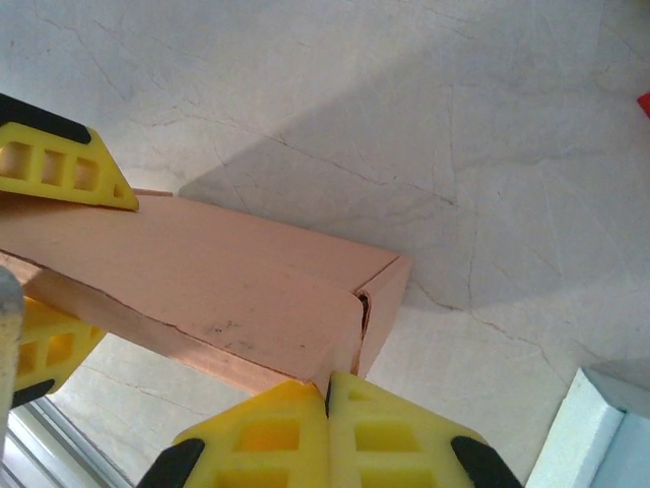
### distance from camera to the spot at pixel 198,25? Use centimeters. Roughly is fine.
23 cm

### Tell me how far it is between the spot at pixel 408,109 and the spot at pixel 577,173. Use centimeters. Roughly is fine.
9 cm

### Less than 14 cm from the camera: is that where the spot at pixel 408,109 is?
no

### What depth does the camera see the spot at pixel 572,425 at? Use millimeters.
175 mm

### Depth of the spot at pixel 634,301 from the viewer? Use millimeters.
183 mm

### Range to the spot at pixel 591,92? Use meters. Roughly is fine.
0.18 m

